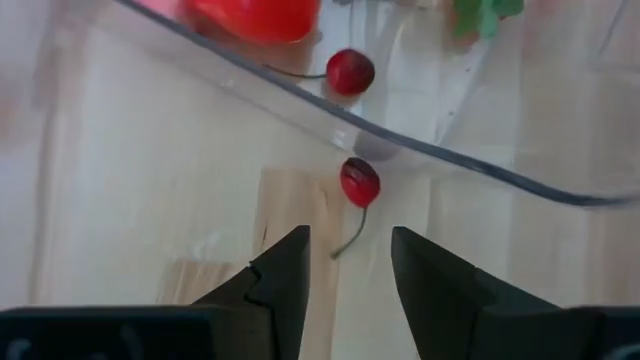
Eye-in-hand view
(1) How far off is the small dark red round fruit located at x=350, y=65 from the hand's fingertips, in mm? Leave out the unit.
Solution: 94
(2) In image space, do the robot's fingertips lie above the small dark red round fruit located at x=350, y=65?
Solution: no
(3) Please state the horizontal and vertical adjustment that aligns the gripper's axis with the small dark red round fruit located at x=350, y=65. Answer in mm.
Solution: 3 right, 56 up
